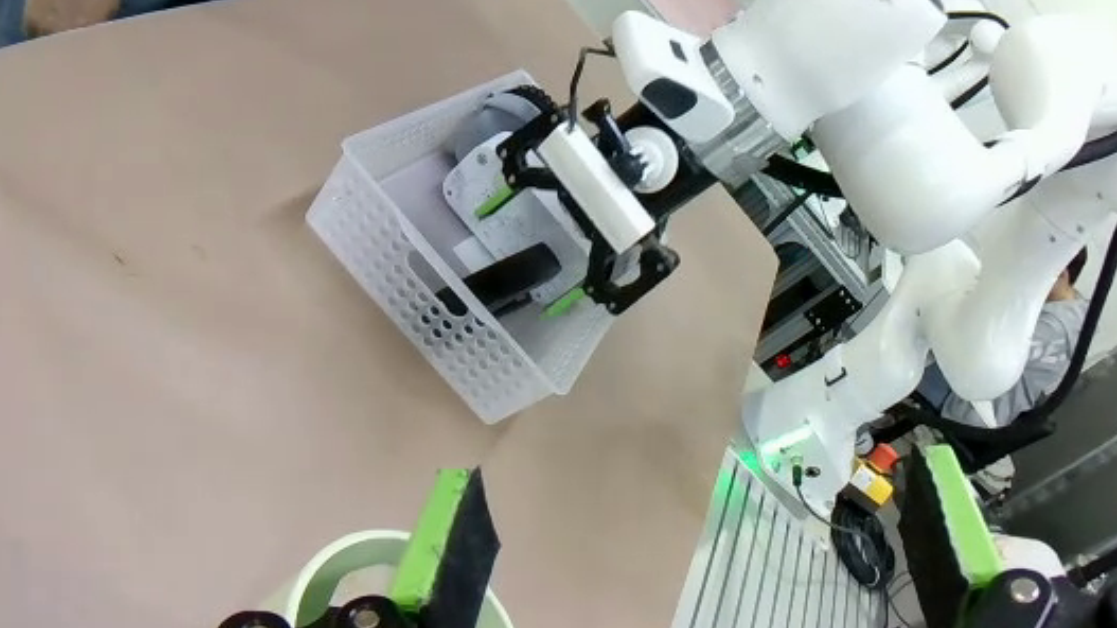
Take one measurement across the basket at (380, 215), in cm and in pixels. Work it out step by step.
Physical size ≈ 21.8 cm
Opposite edges: (406, 114), (521, 409)
Size in pixels = √((521 − 406)² + (409 − 114)²) = 317 px
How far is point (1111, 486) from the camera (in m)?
2.97
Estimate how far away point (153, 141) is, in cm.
41.9
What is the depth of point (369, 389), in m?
0.45
